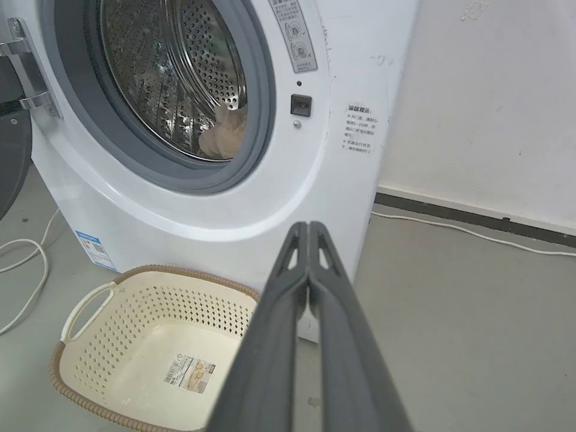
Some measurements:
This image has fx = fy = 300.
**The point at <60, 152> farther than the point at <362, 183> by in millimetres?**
Estimated 174 mm.

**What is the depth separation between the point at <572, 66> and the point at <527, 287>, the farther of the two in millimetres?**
Around 135 mm, I think.

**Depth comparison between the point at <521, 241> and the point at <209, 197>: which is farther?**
The point at <521, 241> is more distant.

